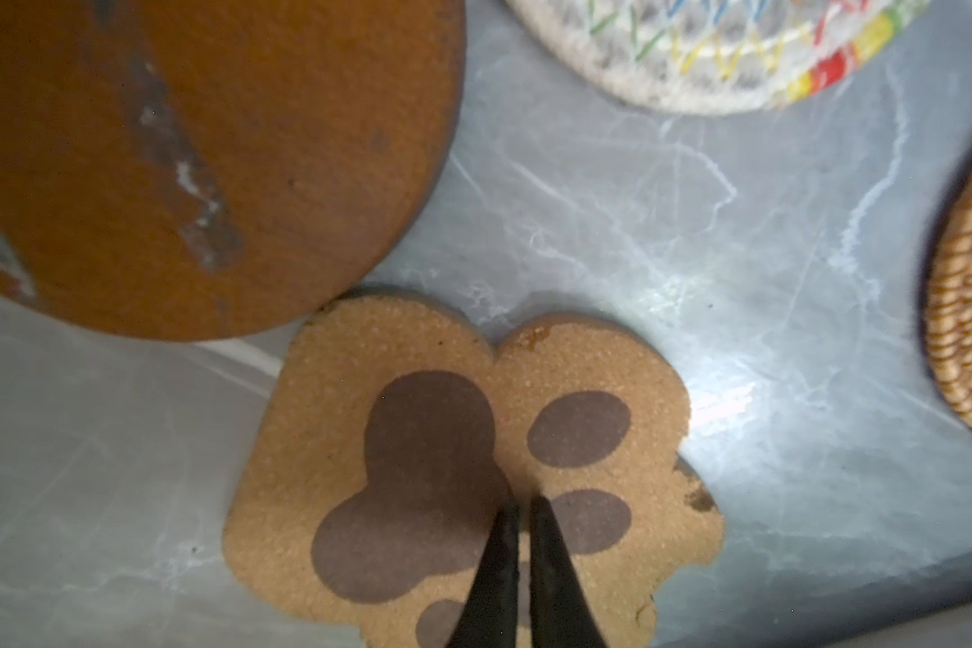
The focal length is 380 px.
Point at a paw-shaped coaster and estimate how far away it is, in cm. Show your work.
Location: (467, 470)
Edges: (251, 457), (715, 509)
Apparent size = √((715 - 251)² + (509 - 457)²) = 467 px
Real size ≈ 11.6 cm
Depth = focal length × real size / apparent size = 380 × 11.6 / 467 = 9.4 cm
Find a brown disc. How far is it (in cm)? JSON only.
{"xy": [204, 137], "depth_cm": 6.4}
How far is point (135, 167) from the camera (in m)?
0.064
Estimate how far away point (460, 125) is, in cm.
7.7
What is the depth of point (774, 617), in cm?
12.3
